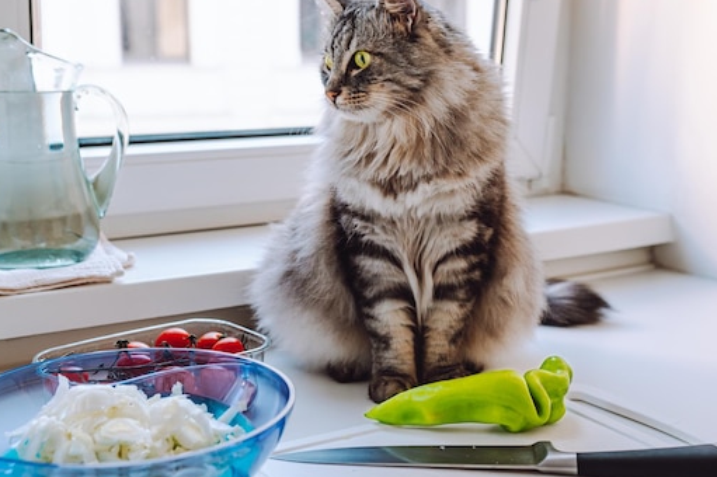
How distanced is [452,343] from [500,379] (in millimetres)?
154

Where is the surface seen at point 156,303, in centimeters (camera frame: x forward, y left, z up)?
(132, 27, -9)

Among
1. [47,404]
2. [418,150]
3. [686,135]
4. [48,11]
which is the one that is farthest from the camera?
[686,135]

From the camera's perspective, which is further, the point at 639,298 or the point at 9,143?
the point at 639,298

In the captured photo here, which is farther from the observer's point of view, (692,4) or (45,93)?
(692,4)

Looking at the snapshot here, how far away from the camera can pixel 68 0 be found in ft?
4.80

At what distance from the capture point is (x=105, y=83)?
1.54m

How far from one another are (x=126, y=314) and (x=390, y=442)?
43cm

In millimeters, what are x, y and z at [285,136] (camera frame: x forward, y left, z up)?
(1714, 128, 179)

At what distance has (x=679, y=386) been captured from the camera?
49.0 inches

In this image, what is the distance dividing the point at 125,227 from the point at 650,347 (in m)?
0.82

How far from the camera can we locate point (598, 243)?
5.65ft

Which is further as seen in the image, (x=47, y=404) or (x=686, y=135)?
(x=686, y=135)

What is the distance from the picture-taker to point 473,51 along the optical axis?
3.98 feet

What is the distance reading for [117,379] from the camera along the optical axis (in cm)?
101

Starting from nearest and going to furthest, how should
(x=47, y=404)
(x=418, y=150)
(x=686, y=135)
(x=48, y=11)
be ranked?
(x=47, y=404)
(x=418, y=150)
(x=48, y=11)
(x=686, y=135)

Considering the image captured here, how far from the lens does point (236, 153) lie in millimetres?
1606

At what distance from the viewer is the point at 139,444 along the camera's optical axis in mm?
800

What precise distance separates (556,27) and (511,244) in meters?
0.76

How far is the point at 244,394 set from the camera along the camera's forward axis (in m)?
0.96

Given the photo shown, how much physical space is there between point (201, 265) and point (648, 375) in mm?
637

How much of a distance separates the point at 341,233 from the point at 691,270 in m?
0.84

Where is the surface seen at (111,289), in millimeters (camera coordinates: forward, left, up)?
(1276, 321, -67)
